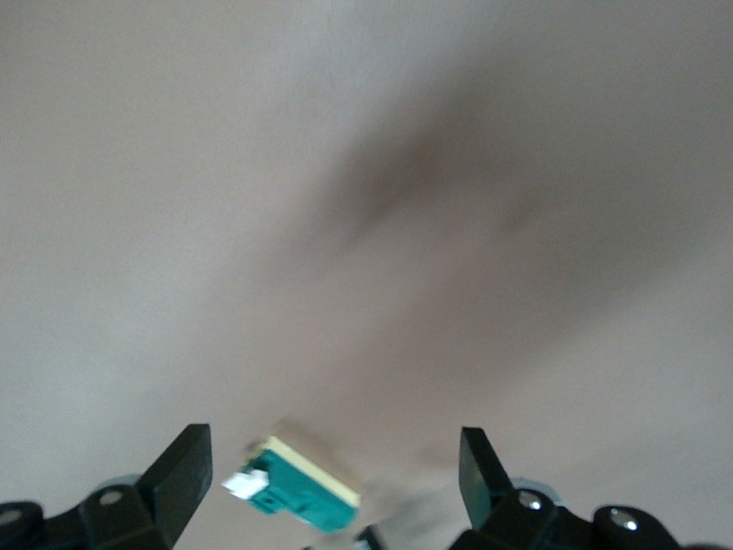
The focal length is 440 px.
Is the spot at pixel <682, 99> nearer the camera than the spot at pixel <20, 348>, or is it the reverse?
The spot at pixel <682, 99>, I think.

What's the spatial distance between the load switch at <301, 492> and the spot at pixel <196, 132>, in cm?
Estimated: 32.7 centimetres.

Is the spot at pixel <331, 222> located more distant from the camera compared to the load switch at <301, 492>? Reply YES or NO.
NO

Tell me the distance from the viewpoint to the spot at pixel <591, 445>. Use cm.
The camera is 40.2 centimetres from the spot at pixel <591, 445>.

